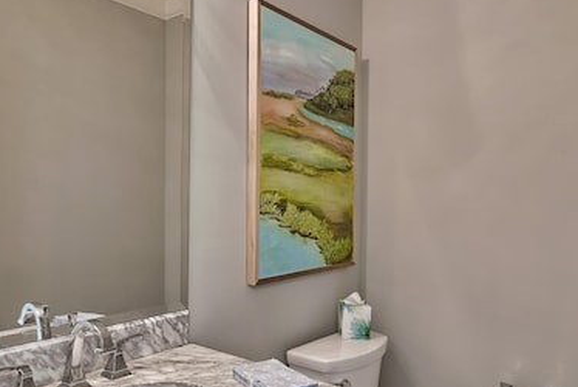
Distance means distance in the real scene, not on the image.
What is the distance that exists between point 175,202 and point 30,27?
0.54 meters

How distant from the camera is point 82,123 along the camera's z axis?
3.68 ft

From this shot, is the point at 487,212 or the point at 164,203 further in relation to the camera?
the point at 487,212

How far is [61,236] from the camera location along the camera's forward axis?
1.07 metres

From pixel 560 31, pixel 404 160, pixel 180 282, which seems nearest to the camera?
pixel 180 282

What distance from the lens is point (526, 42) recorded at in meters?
1.62

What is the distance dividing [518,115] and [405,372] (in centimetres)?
115

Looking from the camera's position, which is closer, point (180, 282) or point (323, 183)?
point (180, 282)

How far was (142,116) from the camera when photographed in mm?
1252

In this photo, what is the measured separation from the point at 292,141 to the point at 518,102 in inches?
33.8

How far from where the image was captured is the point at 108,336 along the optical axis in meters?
1.03

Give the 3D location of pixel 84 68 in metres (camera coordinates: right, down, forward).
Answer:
(-0.50, -0.30, 1.13)

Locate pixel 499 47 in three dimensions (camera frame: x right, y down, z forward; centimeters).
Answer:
(81, -55, 167)

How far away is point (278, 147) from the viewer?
5.08 ft

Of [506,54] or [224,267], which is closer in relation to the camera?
[224,267]

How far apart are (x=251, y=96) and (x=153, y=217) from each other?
20.1 inches

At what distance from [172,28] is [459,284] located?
139cm

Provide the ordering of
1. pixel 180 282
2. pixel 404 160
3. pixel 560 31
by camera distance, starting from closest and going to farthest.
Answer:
1. pixel 180 282
2. pixel 560 31
3. pixel 404 160

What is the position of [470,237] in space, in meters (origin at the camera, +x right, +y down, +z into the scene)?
(0.73, 0.18, 1.70)

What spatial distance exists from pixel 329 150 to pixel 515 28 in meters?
0.83

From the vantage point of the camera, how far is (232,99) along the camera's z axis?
56.5 inches

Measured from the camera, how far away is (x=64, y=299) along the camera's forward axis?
1057 millimetres

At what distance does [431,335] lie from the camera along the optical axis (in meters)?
1.78
